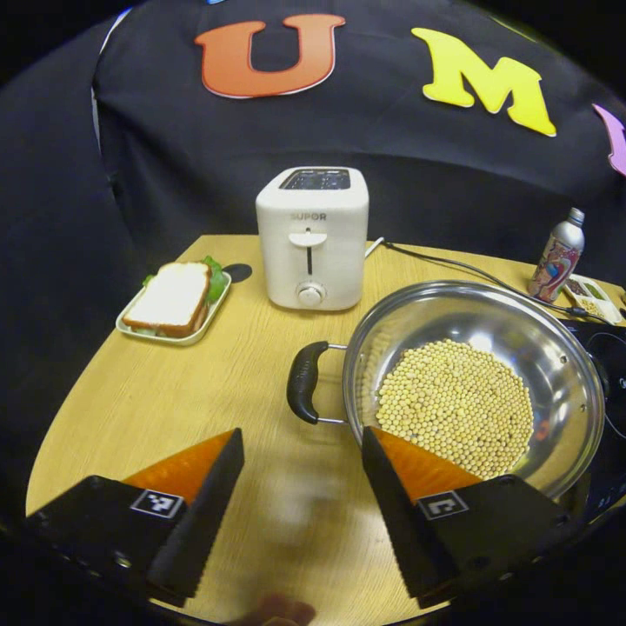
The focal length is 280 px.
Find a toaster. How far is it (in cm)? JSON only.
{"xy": [310, 205], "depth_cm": 24.6}
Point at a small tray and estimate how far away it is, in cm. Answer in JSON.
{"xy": [149, 336], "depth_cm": 29.7}
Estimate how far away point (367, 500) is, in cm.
17.6
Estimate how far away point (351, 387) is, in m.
0.189
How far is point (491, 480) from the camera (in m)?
0.072
